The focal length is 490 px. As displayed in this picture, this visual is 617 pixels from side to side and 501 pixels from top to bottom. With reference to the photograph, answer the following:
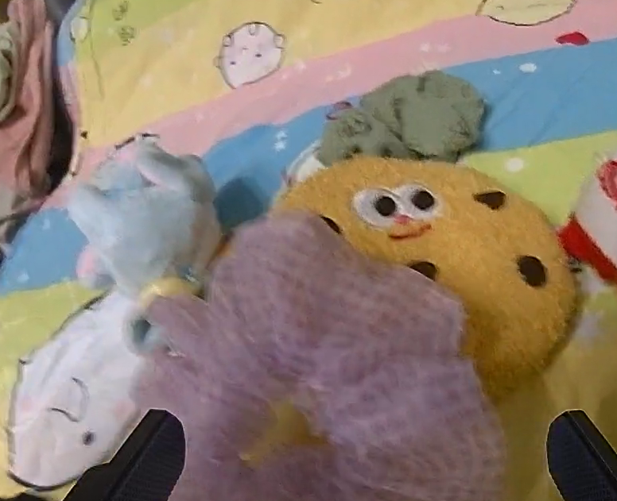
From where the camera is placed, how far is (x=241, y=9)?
48.1cm

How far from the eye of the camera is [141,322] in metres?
0.258

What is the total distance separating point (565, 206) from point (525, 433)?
0.113 meters

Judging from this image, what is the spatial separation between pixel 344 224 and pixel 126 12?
0.496 metres

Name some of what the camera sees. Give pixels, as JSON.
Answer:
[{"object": "purple mesh bath puff", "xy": [339, 411]}]

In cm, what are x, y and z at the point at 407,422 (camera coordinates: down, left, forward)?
(4.2, -2.4, 11.3)

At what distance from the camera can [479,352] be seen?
150 millimetres

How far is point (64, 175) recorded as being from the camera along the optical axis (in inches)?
23.96

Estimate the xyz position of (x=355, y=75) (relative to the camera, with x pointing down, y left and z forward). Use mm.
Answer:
(-151, -37, 402)

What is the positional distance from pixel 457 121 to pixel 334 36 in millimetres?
264

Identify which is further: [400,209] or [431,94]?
[431,94]

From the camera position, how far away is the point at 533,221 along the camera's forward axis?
0.590 ft

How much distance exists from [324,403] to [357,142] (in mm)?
176

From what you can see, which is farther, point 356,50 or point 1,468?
point 356,50

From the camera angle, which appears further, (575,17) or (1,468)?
(575,17)

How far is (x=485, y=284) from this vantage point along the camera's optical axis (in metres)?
0.164

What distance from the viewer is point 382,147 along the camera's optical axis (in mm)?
260

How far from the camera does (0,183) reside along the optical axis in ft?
1.866
